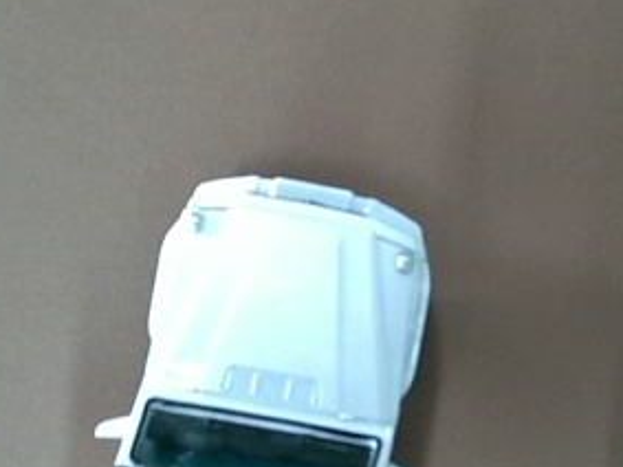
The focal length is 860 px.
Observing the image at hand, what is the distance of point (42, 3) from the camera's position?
19.0cm

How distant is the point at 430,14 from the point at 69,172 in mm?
84

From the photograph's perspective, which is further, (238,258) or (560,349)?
(560,349)

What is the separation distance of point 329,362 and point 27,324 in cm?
7.3

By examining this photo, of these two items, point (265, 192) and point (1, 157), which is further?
point (1, 157)

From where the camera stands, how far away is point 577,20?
0.592 feet

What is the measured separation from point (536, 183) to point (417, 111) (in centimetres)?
3.0

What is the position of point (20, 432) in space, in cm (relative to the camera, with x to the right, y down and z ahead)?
(-6.3, 4.4, 19.1)

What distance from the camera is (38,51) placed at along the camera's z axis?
0.19 meters

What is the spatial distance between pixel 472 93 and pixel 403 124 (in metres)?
0.02

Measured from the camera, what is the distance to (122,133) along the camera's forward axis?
189mm

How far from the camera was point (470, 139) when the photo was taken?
0.599 ft

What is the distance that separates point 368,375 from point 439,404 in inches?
1.37

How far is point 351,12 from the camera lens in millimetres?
184

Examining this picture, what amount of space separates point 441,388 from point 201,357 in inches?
2.21

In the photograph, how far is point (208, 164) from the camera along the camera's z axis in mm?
187

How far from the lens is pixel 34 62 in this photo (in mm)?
190

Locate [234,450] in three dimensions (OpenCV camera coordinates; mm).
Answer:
(-13, 38, 149)

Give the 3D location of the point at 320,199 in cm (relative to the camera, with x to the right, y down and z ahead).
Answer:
(0.2, -0.6, 16.5)

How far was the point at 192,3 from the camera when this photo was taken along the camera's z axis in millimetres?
187
